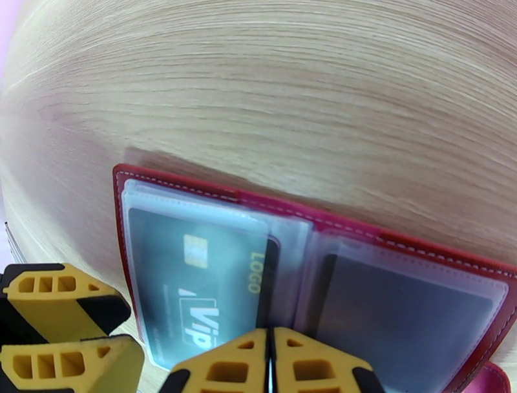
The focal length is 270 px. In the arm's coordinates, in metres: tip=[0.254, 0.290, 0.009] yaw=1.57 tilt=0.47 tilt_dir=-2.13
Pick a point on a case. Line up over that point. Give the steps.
Case: pixel (221, 261)
Going straight down, the gripper lands at: (280, 331)
Offset right in the image: about -0.017 m
Offset up in the image: about 0.030 m
Image right, in the arm's axes = (cos(yaw), sin(yaw)) = (cos(1.57), sin(1.57)) = (0.001, 1.000)
Image up, in the arm's axes = (-sin(yaw), cos(yaw)) = (-1.000, 0.001)
Move = offset right * image right + offset up * image up = -0.017 * (0.001, 1.000) + 0.030 * (-1.000, 0.001) = (-0.030, -0.017) m
Goal = tip + move = (0.254, 0.290) + (-0.030, -0.017) = (0.224, 0.273) m
Distance to move = sqrt((-0.030)^2 + (-0.017)^2) = 0.034 m
Lined up before the move (within 0.02 m)? 0.034 >= 0.02, so no
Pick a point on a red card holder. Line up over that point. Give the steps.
Red card holder: pixel (439, 258)
Going straight down, the gripper lands at: (280, 331)
Offset right in the image: about 0.050 m
Offset up in the image: about 0.038 m
Image right, in the arm's axes = (cos(yaw), sin(yaw)) = (cos(1.57), sin(1.57)) = (0.001, 1.000)
Image up, in the arm's axes = (-sin(yaw), cos(yaw)) = (-1.000, 0.001)
Move = offset right * image right + offset up * image up = 0.050 * (0.001, 1.000) + 0.038 * (-1.000, 0.001) = (-0.038, 0.050) m
Goal = tip + move = (0.254, 0.290) + (-0.038, 0.050) = (0.216, 0.340) m
Distance to move = sqrt((-0.038)^2 + 0.050^2) = 0.063 m
Lined up before the move (within 0.02 m)? 0.063 >= 0.02, so no
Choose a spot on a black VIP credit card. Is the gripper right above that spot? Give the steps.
Black VIP credit card: pixel (205, 275)
Going straight down, the gripper lands at: (280, 331)
Offset right in the image: about -0.024 m
Offset up in the image: about 0.024 m
Image right, in the arm's axes = (cos(yaw), sin(yaw)) = (cos(1.57), sin(1.57)) = (0.001, 1.000)
Image up, in the arm's axes = (-sin(yaw), cos(yaw)) = (-1.000, 0.001)
Move = offset right * image right + offset up * image up = -0.024 * (0.001, 1.000) + 0.024 * (-1.000, 0.001) = (-0.024, -0.024) m
Goal = tip + move = (0.254, 0.290) + (-0.024, -0.024) = (0.230, 0.266) m
Distance to move = sqrt((-0.024)^2 + (-0.024)^2) = 0.034 m
Lined up (within 0.02 m)? 0.034 >= 0.02, so no
